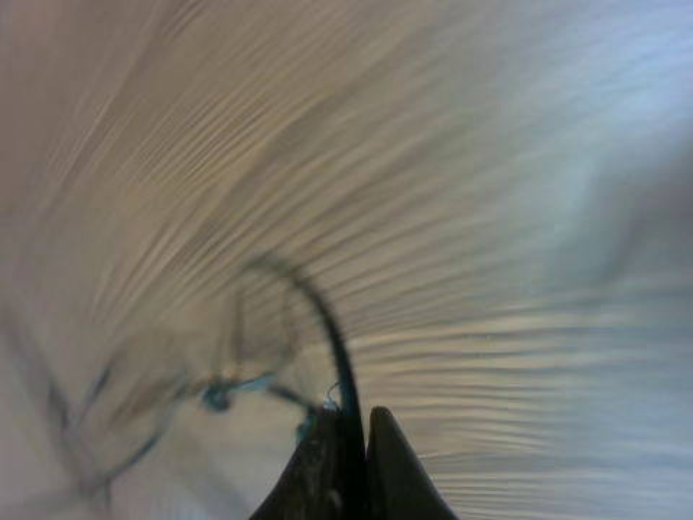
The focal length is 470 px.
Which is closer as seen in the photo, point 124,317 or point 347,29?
point 347,29

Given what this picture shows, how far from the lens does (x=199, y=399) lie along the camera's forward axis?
431mm

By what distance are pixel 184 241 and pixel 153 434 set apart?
0.301m

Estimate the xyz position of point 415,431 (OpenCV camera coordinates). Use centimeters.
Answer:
(3.9, 9.6, 26.1)

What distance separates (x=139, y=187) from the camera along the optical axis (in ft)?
1.216

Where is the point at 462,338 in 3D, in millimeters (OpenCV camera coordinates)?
(55, 37, 219)

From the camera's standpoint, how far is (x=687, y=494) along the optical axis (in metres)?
0.174

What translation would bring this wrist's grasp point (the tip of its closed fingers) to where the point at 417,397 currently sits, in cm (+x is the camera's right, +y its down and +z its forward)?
(3.5, 4.0, 15.6)

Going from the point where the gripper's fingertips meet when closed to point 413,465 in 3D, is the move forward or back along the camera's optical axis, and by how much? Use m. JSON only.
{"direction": "back", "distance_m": 0.026}

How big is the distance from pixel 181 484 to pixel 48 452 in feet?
2.005

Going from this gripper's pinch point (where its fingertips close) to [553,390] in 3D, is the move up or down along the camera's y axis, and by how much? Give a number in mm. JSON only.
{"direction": "down", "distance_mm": 22}

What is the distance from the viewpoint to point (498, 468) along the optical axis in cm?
23.1

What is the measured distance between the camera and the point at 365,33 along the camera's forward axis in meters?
0.199

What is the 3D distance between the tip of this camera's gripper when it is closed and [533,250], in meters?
0.119

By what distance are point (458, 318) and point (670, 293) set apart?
8.7cm

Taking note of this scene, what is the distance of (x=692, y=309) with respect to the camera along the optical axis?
0.503 ft

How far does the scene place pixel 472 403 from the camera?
0.228 metres

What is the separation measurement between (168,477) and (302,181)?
46.9cm

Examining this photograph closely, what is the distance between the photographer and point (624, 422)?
0.596 feet

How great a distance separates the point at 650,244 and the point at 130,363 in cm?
50.4

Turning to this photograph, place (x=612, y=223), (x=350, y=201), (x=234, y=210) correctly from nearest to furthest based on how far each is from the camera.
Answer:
(x=612, y=223) < (x=350, y=201) < (x=234, y=210)

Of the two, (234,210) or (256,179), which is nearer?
(256,179)

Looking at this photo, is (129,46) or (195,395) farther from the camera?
(195,395)

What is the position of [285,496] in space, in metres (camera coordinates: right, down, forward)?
(-0.008, 0.032, 0.063)

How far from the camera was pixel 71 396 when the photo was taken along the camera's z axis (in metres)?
0.723

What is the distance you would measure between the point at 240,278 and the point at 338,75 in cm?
16.0

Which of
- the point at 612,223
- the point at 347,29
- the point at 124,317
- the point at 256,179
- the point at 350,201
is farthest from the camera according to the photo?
the point at 124,317
